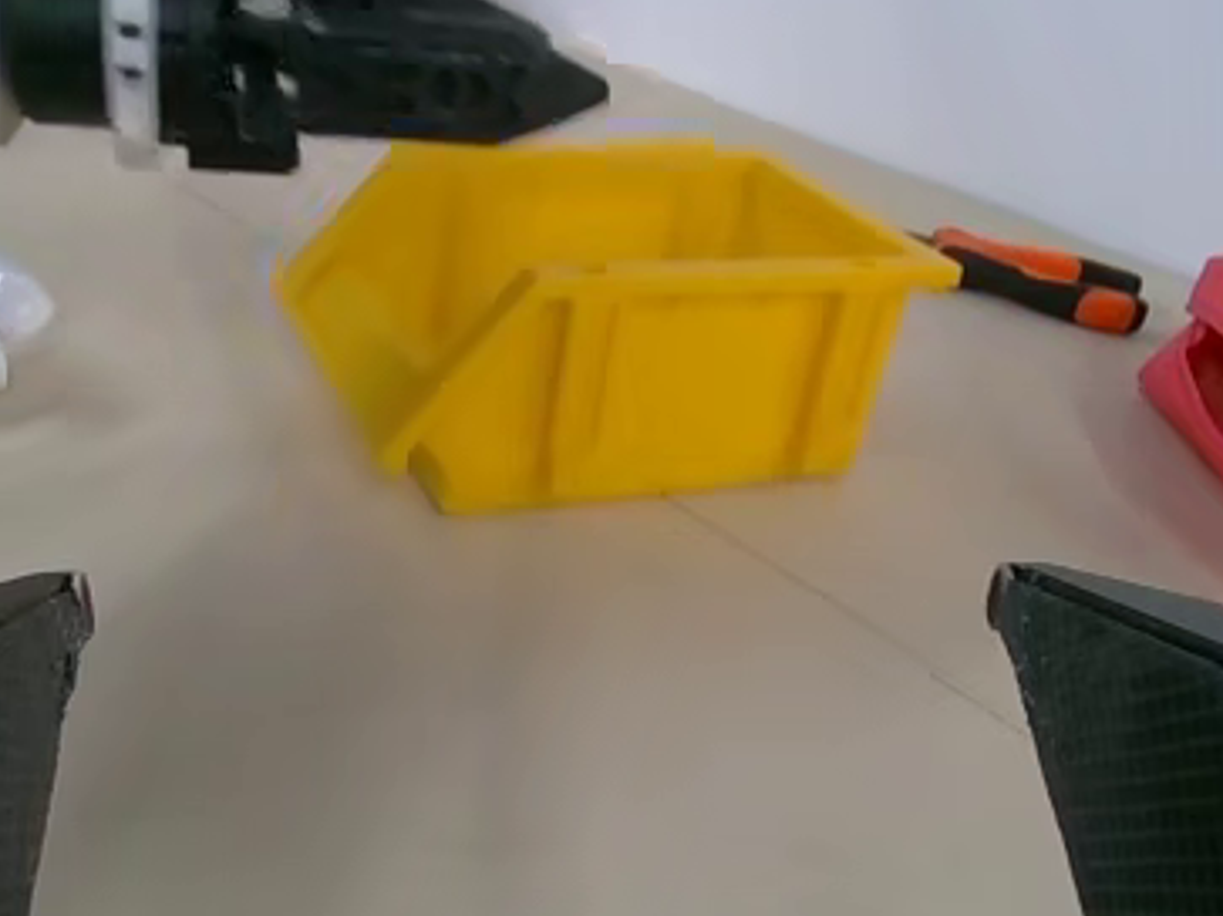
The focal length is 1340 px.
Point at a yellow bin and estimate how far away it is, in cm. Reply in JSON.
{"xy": [571, 321], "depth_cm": 38.7}
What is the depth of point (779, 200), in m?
0.518
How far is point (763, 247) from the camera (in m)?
0.526
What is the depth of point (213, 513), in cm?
40.4
